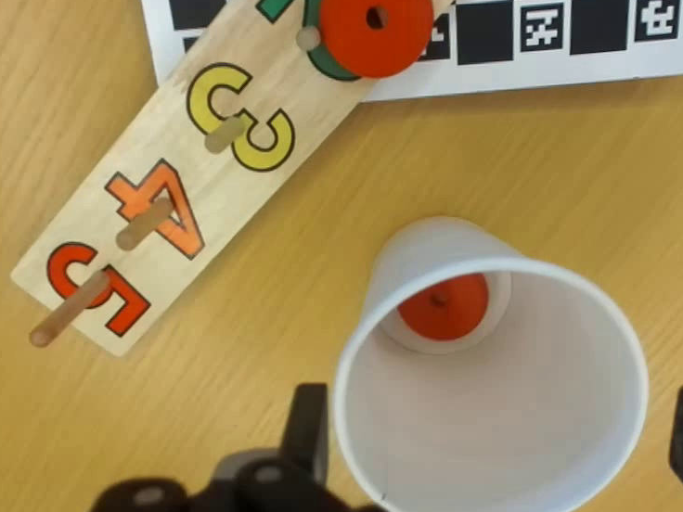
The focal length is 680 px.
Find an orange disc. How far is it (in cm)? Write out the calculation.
Location: (375, 10)
Opposite edges: (319, 28), (431, 28)
Size in the image = 431 − 319 = 112 px
Physical size ≈ 3.6 cm
Distance = focal length × physical size / size in the image = 680 × 3.6 / 112 = 21.9 cm
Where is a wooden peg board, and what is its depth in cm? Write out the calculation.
Location: (247, 75)
Opposite edges: (142, 108), (261, 205)
Size in the image = √((261 − 142)² + (205 − 108)²) = 154 px
Physical size ≈ 5.3 cm
Distance = focal length × physical size / size in the image = 680 × 5.3 / 154 = 23.4 cm
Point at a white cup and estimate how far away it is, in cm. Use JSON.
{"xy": [490, 418], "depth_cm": 25.0}
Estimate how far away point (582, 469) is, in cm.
20.2
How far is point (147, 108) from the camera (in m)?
0.239
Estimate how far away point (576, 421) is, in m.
0.214
